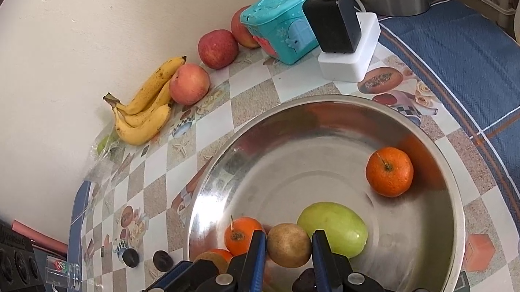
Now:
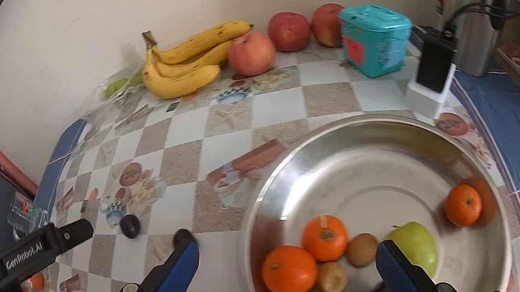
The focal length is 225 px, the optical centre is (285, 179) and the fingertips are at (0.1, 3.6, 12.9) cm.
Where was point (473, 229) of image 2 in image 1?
[413, 196]
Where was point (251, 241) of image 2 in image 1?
[190, 251]
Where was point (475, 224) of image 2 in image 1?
[411, 190]
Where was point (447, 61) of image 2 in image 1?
[339, 18]
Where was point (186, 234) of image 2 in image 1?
[164, 254]
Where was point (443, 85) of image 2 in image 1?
[353, 43]
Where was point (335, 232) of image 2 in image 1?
[245, 232]
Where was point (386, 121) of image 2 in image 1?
[285, 109]
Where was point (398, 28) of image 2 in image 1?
[290, 7]
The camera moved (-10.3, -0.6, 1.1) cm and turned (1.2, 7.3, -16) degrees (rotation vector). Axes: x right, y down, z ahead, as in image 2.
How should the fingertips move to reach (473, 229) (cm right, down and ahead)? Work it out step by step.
Match in image 1: (413, 196)
Lens distortion: too large to triangulate
Depth ≈ 15.0 cm
Right of the camera ≈ 17.4 cm
Down from the camera ≈ 4.7 cm
Offset = (right, down, depth) - fingertips = (17.4, 4.7, 15.0) - (0.1, 3.6, 12.9) = (17.3, 1.1, 2.1) cm
Between the fingers? no
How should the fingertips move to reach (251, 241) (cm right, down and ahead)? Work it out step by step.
Match in image 1: (190, 251)
Lens distortion: too large to triangulate
Depth ≈ 16.9 cm
Right of the camera ≈ -2.6 cm
Down from the camera ≈ 4.8 cm
Offset = (right, down, depth) - fingertips = (-2.6, 4.8, 16.9) - (0.1, 3.6, 12.9) = (-2.7, 1.2, 4.0) cm
Between the fingers? no
